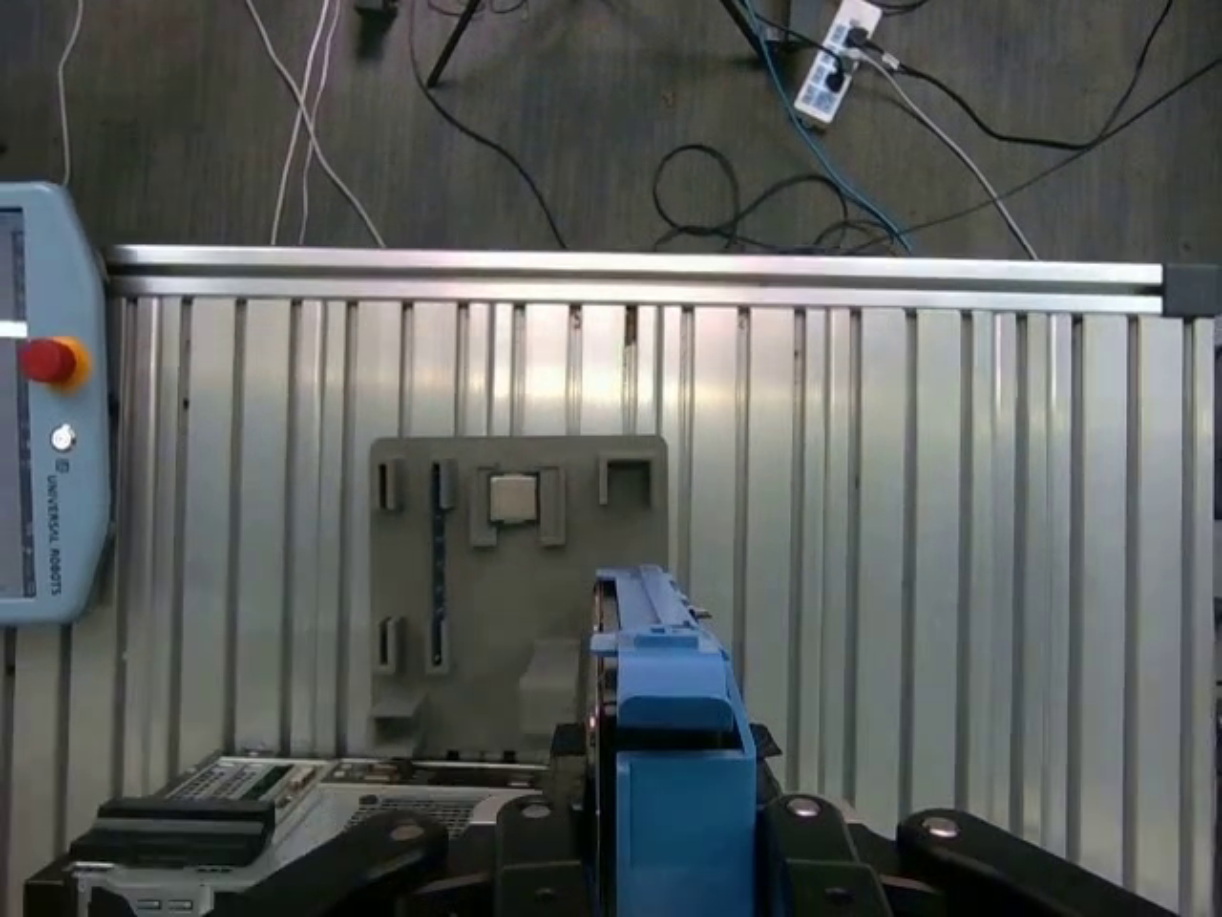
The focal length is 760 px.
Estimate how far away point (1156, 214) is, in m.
1.400
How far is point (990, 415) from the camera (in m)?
0.537
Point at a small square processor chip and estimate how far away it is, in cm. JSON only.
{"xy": [512, 497], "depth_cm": 52.0}
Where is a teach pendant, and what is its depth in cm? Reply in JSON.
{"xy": [39, 461], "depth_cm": 50.2}
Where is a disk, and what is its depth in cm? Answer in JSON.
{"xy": [659, 669], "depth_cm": 12.9}
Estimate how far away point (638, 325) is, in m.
0.540
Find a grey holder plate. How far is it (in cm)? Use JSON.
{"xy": [480, 612], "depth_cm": 52.6}
